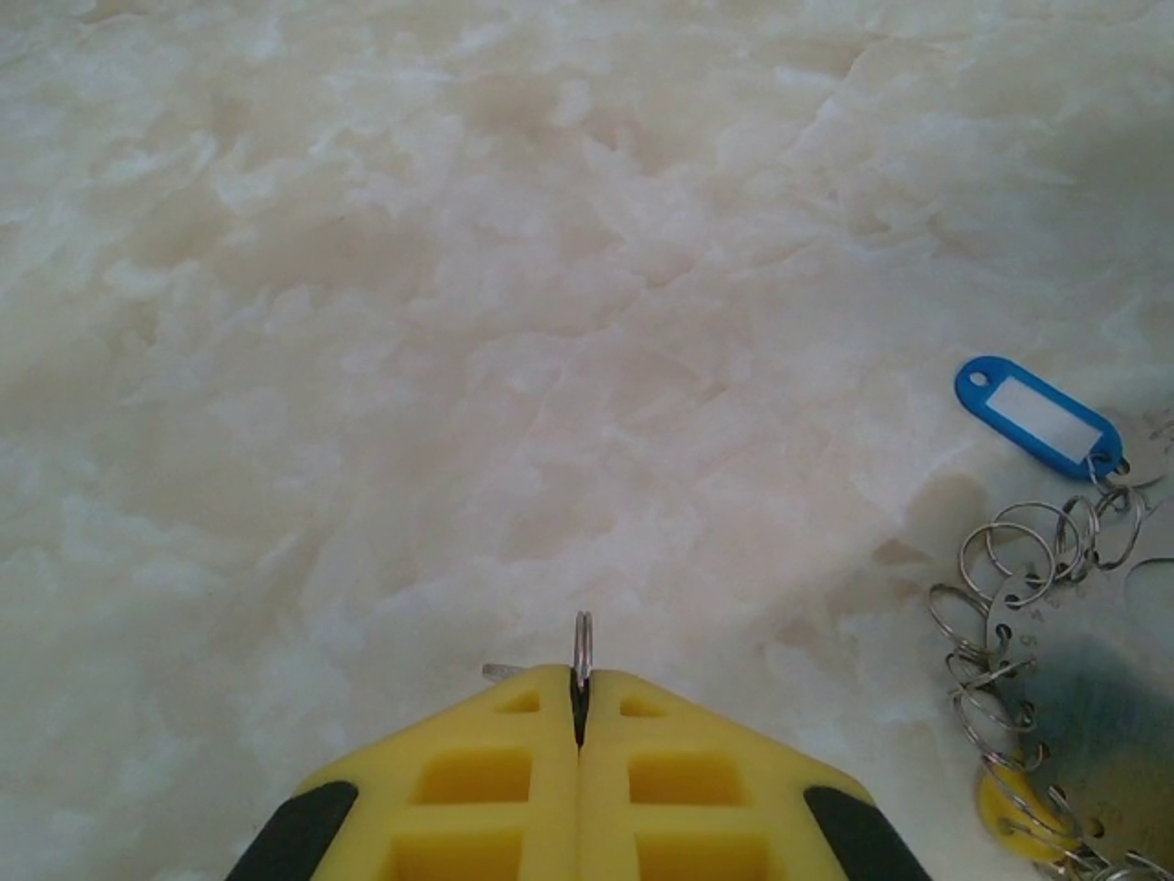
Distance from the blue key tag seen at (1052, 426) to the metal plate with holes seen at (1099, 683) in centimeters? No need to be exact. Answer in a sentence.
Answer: distance from the metal plate with holes seen at (1099, 683) to the blue key tag seen at (1052, 426) is roughly 7 cm
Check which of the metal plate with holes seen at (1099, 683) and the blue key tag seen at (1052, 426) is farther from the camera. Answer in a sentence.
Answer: Given the metal plate with holes seen at (1099, 683) and the blue key tag seen at (1052, 426), the farther one from the lens is the blue key tag.
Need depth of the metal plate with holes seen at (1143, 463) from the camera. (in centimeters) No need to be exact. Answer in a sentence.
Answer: The metal plate with holes seen at (1143, 463) lies at roughly 21 cm from the camera.
